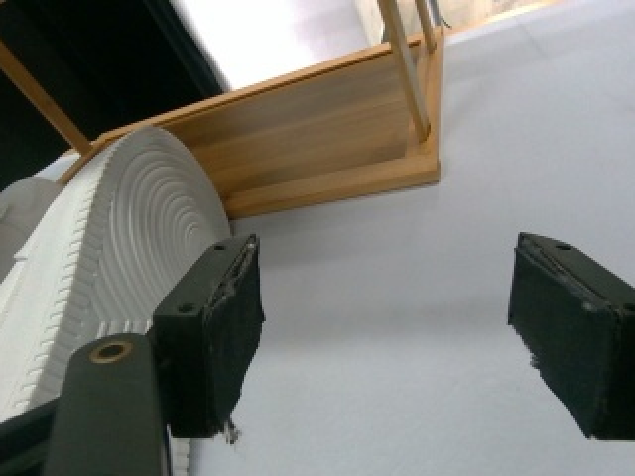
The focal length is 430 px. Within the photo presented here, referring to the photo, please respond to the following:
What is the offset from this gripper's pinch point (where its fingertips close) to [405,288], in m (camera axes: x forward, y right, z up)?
(0.107, 0.029, -0.017)

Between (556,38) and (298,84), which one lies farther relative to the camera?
(298,84)

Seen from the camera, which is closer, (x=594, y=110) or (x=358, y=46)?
(x=594, y=110)

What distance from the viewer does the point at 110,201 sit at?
19.7 centimetres

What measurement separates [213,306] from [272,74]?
1.999m

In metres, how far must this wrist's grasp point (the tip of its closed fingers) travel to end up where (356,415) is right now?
0.099

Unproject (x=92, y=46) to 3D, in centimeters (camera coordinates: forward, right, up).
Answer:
(164.3, -82.8, 70.8)

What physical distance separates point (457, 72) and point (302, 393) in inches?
11.13

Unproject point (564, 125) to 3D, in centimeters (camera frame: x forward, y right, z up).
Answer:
(25.2, 15.1, 6.9)

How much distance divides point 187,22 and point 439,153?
1.754 metres

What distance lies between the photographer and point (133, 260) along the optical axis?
196mm

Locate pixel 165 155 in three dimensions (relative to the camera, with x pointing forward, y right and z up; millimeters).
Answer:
(254, -87, 47)

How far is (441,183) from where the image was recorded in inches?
10.29

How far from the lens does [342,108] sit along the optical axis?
375 mm

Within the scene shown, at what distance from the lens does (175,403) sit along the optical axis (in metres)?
0.074

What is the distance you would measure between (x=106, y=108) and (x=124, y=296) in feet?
5.760

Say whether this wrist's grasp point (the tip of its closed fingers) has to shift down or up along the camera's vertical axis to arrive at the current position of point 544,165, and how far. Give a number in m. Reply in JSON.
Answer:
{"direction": "up", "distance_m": 0.050}

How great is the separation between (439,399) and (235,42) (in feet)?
6.350

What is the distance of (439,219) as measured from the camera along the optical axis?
24.2 centimetres

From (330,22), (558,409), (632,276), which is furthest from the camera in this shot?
(330,22)

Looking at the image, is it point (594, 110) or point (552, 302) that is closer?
point (552, 302)

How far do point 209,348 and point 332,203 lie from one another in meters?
0.228

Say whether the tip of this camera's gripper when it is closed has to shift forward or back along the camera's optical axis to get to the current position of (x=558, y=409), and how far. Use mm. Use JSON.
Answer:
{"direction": "forward", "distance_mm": 40}

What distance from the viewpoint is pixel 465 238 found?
0.737 feet

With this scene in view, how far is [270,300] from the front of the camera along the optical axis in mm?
253

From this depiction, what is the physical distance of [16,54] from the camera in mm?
1433

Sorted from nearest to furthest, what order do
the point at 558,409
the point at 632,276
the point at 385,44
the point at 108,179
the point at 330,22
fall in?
the point at 558,409 → the point at 632,276 → the point at 108,179 → the point at 385,44 → the point at 330,22
